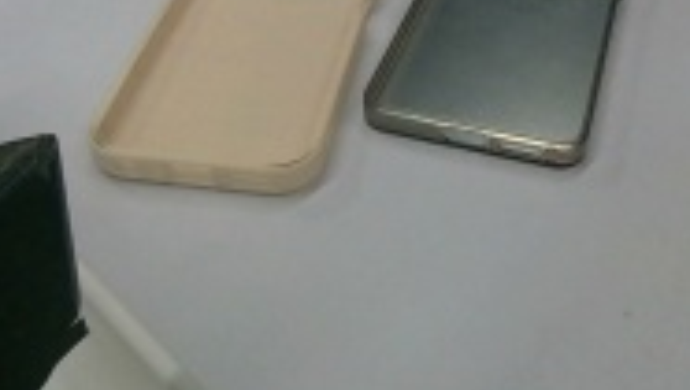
Operator: Depth of the spot at (280, 13) from the viewer?
[a] 58.4cm [b] 33.6cm [c] 101.6cm
Robot: [b]
Operator: Depth of the spot at (213, 50) from the viewer?
[a] 17.6cm [b] 9.6cm [c] 5.2cm [d] 32.1cm
Robot: [d]
Operator: Depth of the spot at (98, 31) from the viewer?
[a] 33.4cm [b] 285.7cm [c] 139.7cm [d] 68.3cm
Robot: [a]
Operator: Depth of the spot at (254, 295) from the viewer?
[a] 24.0cm [b] 14.9cm
Robot: [a]
Operator: Depth of the spot at (309, 299) from the viewer?
[a] 23.8cm [b] 11.4cm
Robot: [a]
Operator: Depth of the spot at (617, 65) from the viewer?
[a] 116.8cm [b] 30.3cm [c] 59.5cm [d] 229.3cm
Robot: [b]
Operator: Estimate the true distance between the spot at (617, 65) and the spot at (254, 295).
[a] 11.7cm [b] 16.6cm
Robot: [b]
